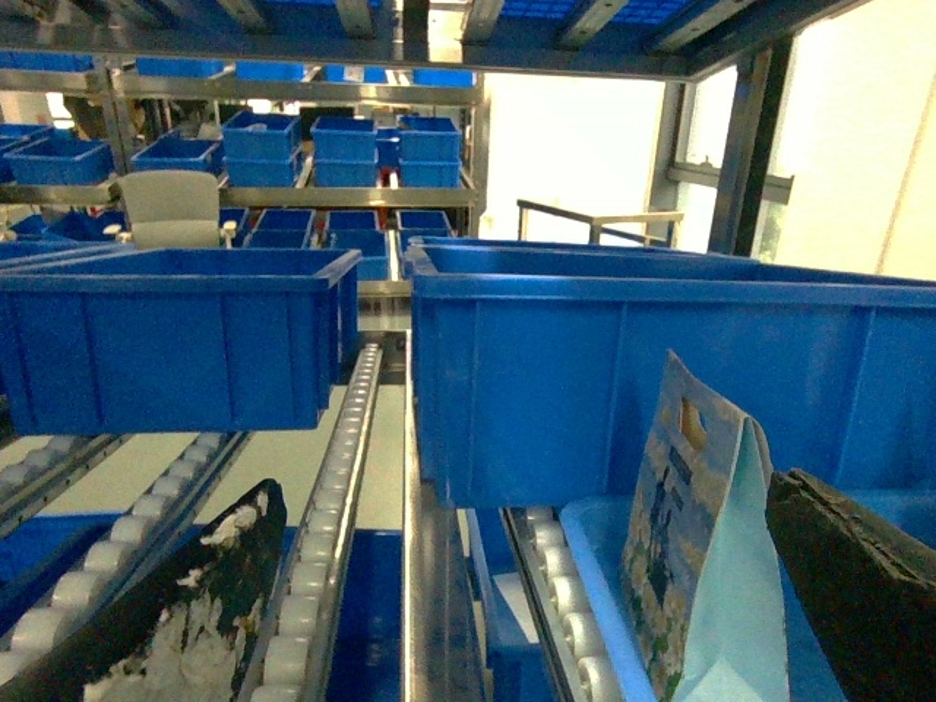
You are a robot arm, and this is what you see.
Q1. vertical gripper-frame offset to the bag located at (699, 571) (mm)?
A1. down 136 mm

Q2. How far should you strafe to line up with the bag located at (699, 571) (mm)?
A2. right 87 mm

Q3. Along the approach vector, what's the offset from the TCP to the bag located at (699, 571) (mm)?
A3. 98 mm

